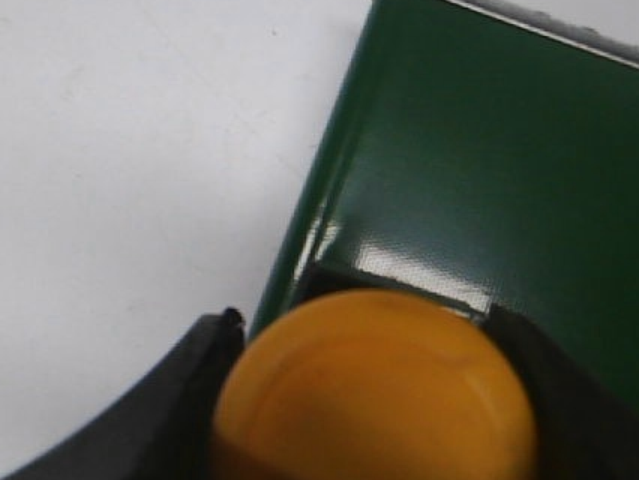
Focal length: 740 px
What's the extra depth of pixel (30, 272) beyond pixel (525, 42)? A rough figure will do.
about 66 mm
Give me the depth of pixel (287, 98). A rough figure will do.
about 258 mm
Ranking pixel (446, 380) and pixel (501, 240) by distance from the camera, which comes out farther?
pixel (501, 240)
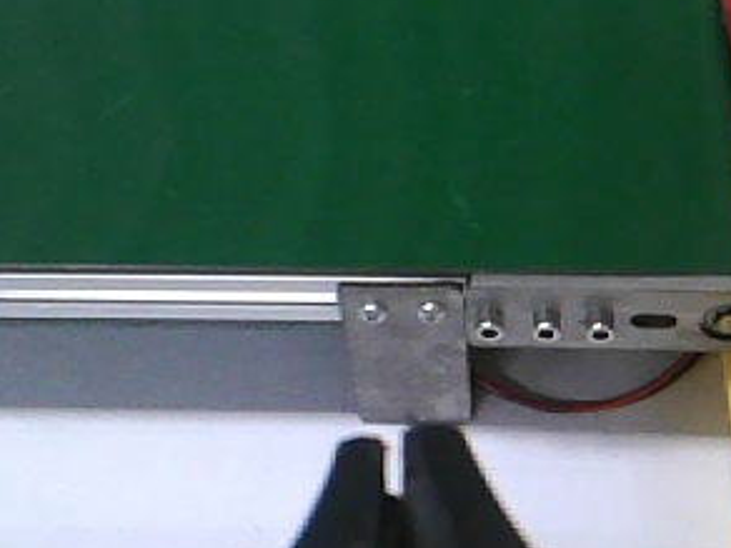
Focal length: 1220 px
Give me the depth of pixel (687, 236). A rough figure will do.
about 305 mm
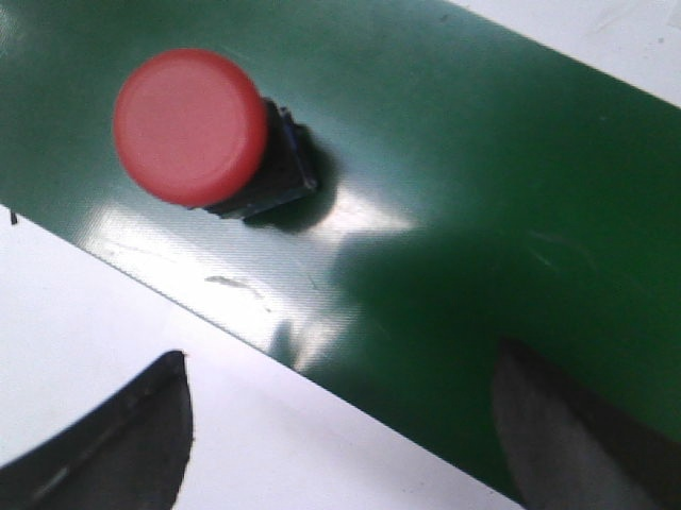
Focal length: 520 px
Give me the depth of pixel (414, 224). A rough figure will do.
about 189 mm
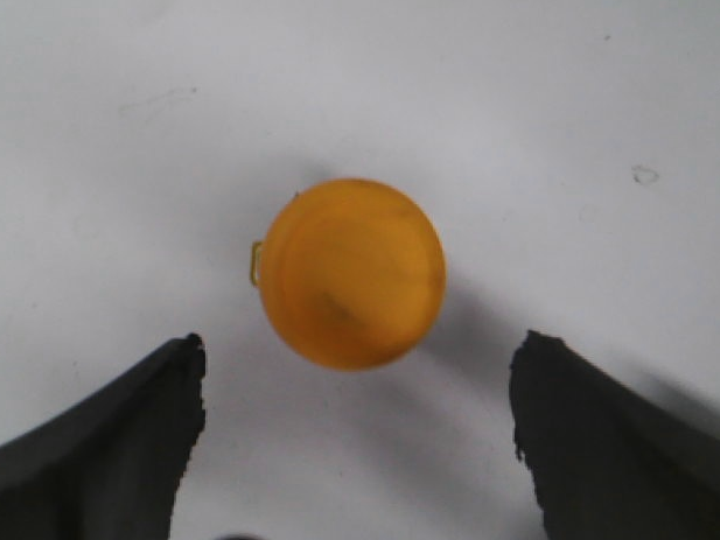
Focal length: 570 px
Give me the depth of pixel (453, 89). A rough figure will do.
about 190 mm
